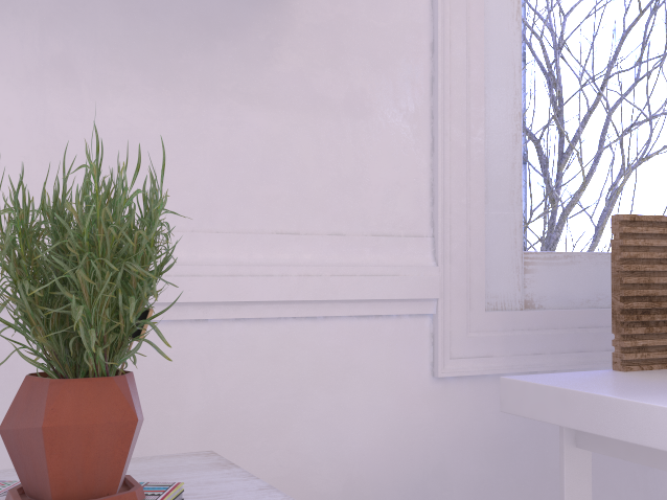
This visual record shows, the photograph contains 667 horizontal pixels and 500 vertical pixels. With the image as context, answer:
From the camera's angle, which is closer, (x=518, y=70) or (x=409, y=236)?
(x=409, y=236)

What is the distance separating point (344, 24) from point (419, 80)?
163 millimetres

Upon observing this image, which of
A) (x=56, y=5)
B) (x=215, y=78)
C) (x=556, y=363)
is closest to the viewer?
(x=56, y=5)

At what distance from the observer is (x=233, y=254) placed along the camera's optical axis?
1440mm

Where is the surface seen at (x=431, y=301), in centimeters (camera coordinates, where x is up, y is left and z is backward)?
(-9, -17, -157)

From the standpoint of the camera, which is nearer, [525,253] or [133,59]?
[133,59]

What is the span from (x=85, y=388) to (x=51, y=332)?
0.22 ft

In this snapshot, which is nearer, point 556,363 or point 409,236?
point 409,236

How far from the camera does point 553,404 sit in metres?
1.20

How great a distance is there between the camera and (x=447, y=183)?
160 centimetres

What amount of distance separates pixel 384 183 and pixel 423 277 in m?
0.17

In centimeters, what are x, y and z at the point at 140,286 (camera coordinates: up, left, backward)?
(-3, 17, -86)

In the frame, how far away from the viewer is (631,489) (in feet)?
5.78

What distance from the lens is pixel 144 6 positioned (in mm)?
1398

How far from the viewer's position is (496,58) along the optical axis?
1.70 m

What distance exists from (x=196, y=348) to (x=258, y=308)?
11cm

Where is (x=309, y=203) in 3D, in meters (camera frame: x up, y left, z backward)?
(0.08, 0.04, -1.50)

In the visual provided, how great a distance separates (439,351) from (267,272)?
34cm

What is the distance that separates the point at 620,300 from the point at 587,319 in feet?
1.19

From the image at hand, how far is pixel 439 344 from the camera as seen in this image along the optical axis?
157 centimetres

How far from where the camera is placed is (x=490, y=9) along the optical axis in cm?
169

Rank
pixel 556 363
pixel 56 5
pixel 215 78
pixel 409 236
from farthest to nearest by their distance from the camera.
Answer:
pixel 556 363
pixel 409 236
pixel 215 78
pixel 56 5

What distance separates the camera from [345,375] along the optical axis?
1520mm
